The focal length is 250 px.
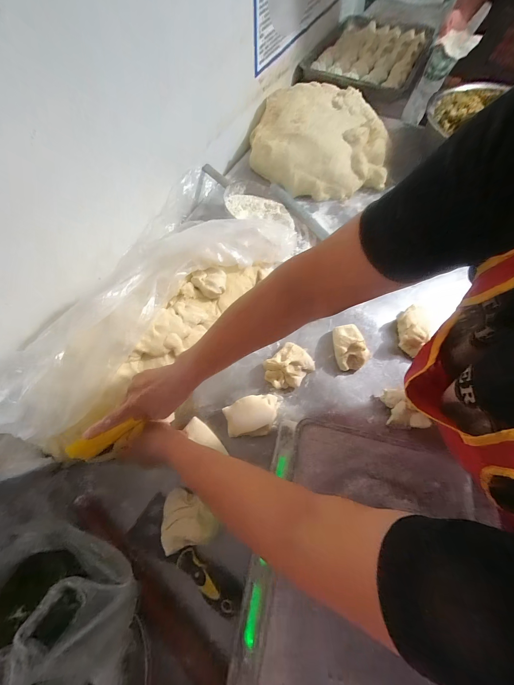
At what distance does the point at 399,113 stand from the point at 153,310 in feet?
3.818

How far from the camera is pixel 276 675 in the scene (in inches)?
10.10

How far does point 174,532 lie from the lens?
0.363 meters

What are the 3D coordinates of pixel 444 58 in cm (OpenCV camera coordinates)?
(92.3, -139.6, 122.2)

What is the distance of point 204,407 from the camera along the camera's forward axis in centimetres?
48.3

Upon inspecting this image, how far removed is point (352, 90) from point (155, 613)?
4.524 ft

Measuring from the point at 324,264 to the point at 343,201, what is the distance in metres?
0.558

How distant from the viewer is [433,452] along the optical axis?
1.109 ft

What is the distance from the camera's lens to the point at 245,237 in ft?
1.662

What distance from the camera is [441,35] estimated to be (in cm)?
121.4

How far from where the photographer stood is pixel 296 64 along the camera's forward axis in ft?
3.395

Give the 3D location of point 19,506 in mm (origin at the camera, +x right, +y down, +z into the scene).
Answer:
(-385, 265, 402)

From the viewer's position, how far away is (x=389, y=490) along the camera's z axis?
331 mm

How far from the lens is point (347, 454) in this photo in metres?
0.346

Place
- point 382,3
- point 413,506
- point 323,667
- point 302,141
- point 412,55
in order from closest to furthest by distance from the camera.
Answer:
point 323,667
point 413,506
point 302,141
point 412,55
point 382,3

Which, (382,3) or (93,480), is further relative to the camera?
(382,3)

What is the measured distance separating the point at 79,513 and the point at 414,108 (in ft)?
6.286

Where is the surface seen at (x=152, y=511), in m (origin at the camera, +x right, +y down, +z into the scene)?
(-0.176, 0.284, 0.417)

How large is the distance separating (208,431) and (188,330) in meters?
0.188

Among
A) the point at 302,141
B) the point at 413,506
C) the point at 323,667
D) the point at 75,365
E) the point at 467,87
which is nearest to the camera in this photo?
the point at 323,667

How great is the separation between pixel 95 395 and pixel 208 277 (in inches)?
11.49

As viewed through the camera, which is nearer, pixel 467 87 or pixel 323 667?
pixel 323 667
